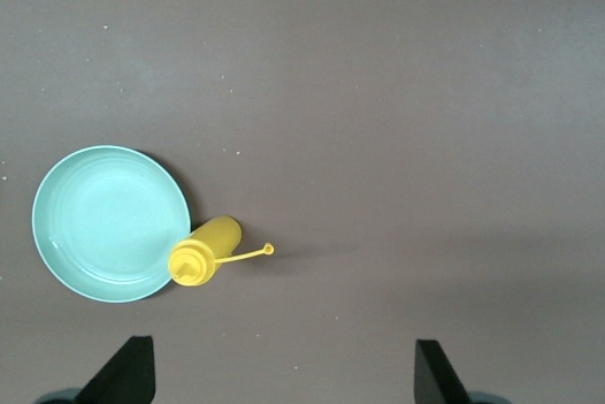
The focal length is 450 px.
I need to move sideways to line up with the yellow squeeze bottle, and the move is 4 inches to the left.
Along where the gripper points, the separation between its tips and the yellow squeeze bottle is 10 inches.
